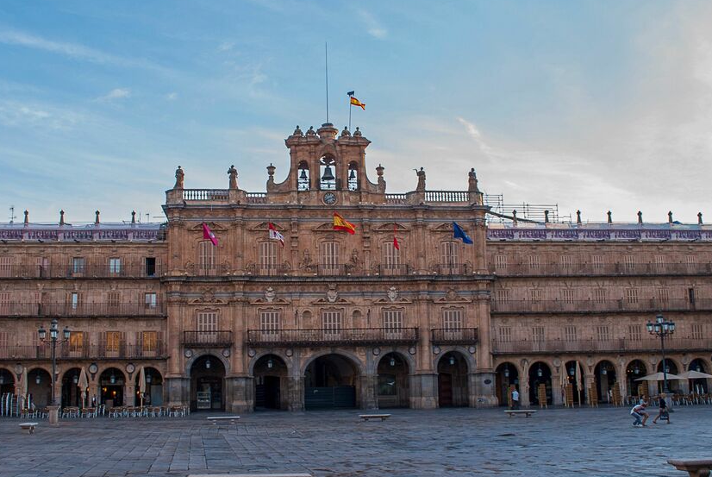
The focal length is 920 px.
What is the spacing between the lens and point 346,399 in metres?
59.4

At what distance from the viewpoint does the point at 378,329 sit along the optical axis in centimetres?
5796

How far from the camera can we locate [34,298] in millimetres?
58051

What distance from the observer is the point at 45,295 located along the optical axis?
2291 inches

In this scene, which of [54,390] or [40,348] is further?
[40,348]

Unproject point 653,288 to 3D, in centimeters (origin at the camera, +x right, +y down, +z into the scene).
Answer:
(2051, 345, 6438)

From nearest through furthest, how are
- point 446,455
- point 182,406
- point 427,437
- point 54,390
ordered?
point 446,455 < point 427,437 < point 54,390 < point 182,406

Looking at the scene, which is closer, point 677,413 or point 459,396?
point 677,413

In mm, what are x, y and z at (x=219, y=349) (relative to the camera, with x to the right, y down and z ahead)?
(-8492, 6913, 56929)

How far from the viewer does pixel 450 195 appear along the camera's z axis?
199ft

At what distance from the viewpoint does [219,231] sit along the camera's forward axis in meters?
57.9

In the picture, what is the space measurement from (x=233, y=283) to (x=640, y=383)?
29.1m

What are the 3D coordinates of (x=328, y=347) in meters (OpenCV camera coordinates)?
(-1.70, 6.79, 57.52)

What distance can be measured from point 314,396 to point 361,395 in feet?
10.8

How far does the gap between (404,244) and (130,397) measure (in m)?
19.8

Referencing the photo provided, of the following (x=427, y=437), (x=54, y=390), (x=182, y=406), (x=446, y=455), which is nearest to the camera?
(x=446, y=455)

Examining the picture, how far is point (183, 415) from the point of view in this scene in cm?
5216

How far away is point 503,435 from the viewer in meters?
30.7

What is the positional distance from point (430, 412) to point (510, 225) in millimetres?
20514

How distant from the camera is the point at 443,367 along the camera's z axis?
61809 millimetres

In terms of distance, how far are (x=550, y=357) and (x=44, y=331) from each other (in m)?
32.6

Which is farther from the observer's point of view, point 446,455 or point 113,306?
point 113,306

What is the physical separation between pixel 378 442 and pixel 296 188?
3292cm
